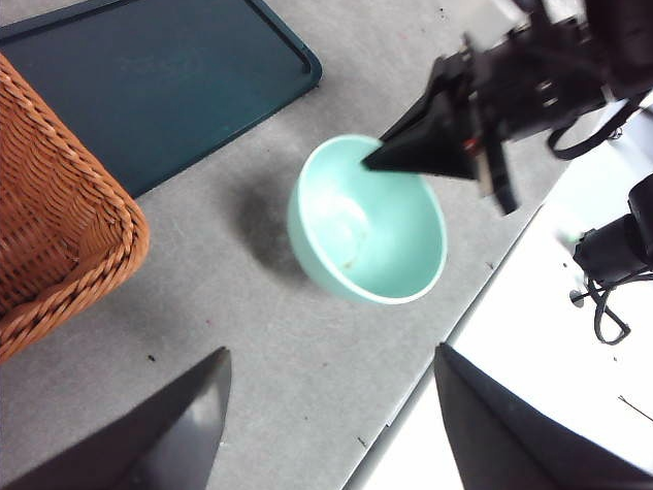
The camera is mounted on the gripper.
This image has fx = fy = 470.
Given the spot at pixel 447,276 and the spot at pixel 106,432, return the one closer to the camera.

The spot at pixel 106,432.

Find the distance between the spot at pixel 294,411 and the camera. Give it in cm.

33.1 cm.

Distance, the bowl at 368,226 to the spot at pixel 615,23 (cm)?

20.9 cm.

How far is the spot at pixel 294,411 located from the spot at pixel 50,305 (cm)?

17.1 cm.

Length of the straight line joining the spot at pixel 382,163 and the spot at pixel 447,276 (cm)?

14.5 cm.

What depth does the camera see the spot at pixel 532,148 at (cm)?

57.2 cm.

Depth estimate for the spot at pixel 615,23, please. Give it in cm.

23.8 cm.

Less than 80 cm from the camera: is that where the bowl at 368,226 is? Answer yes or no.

Yes.

